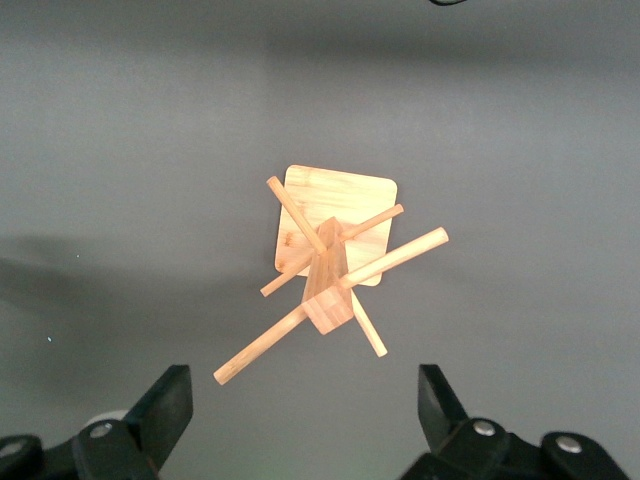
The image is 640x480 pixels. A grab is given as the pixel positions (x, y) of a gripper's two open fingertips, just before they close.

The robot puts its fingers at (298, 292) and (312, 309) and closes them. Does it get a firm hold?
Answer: No

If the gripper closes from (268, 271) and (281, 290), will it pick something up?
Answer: Yes

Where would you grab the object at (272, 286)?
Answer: [[280, 264], [294, 282]]

